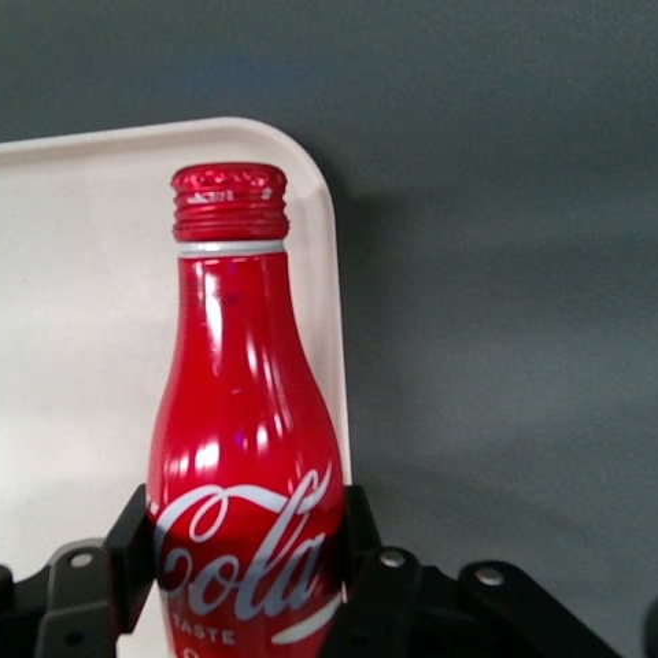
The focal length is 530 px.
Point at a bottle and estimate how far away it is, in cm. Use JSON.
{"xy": [246, 490], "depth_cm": 11.2}
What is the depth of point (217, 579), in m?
0.115
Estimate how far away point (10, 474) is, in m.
0.204
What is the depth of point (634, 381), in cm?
17.8
